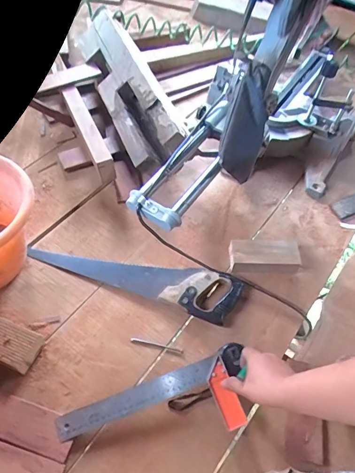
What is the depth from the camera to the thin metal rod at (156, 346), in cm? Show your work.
Edges: (130, 339), (183, 352)
Actual size across the line of sight ≈ 10.7 cm
Size in the image = √((183 − 130)² + (352 − 339)²) = 55 px
Focal length ≈ 370 px
Depth = focal length × actual size / size in the image = 370 × 10.7 / 55 = 72.0 cm
